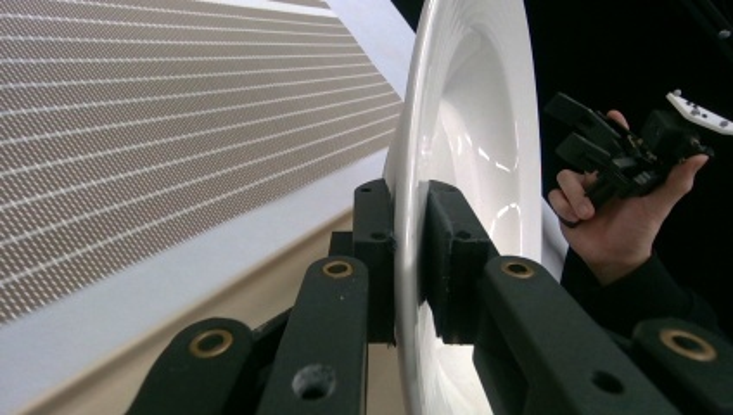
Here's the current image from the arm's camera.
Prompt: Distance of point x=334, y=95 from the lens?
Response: About 12.4 in from the camera.

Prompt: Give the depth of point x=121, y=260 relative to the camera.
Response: The camera is 5.8 in from point x=121, y=260.

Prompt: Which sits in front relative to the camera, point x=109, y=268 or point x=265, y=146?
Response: Should be point x=109, y=268.

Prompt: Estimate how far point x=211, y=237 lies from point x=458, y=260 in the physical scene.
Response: About 5.3 in, straight-line.

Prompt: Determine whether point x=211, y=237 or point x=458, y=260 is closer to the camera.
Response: Pretty sure it's point x=458, y=260.

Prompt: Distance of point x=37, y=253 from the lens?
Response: It's roughly 5.2 in from the lens.

